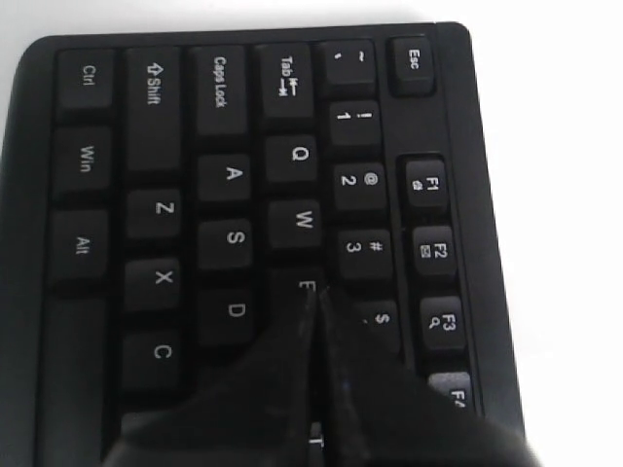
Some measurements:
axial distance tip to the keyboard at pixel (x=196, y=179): 2.6 cm
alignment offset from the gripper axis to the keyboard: left by 3.3 cm, up by 3.7 cm
